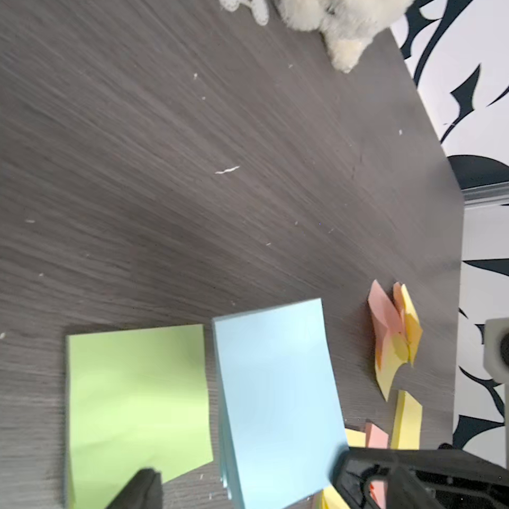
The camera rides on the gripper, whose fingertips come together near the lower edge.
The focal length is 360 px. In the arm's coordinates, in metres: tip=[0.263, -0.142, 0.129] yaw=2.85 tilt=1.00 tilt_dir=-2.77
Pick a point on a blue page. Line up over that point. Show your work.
Blue page: at (282, 427)
Where the gripper would land: (86, 420)
Offset right in the picture ~ 0.045 m
Offset up in the picture ~ 0.001 m
Picture right, in the arm's axes = (cos(yaw), sin(yaw)) = (cos(2.85), sin(2.85)) = (-0.958, 0.287)
Picture up, in the arm's axes = (-sin(yaw), cos(yaw)) = (-0.287, -0.958)
Move = offset right * picture right + offset up * picture up = 0.045 * (-0.958, 0.287) + 0.001 * (-0.287, -0.958) = (-0.043, 0.012) m
Goal = tip + move = (0.263, -0.142) + (-0.043, 0.012) = (0.220, -0.130) m
Distance to move = sqrt((-0.043)**2 + 0.012**2) = 0.045 m
Lined up before moving (within 0.02 m)? 0.045 >= 0.02, so no
